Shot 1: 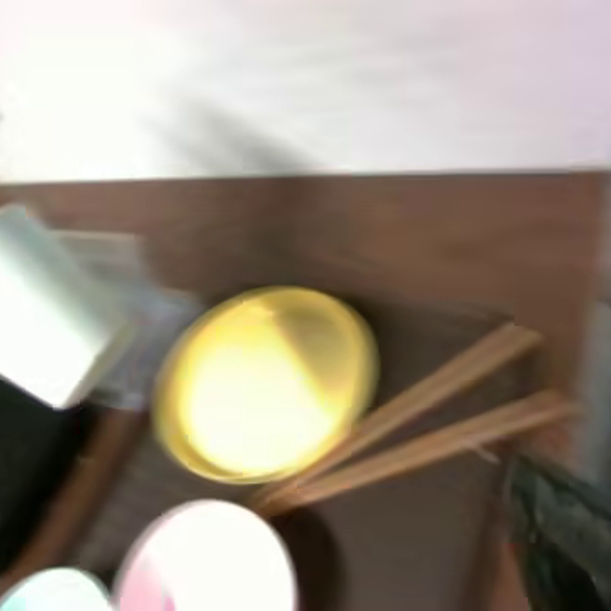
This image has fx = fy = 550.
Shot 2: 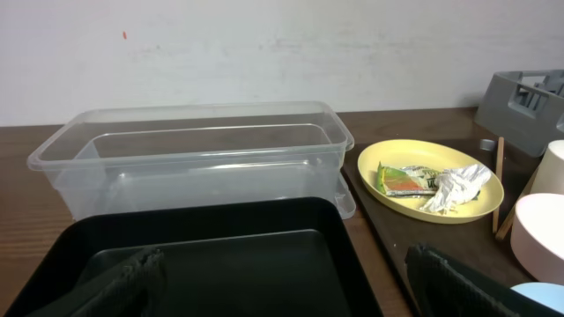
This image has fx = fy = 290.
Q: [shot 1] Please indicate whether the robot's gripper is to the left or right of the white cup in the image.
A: right
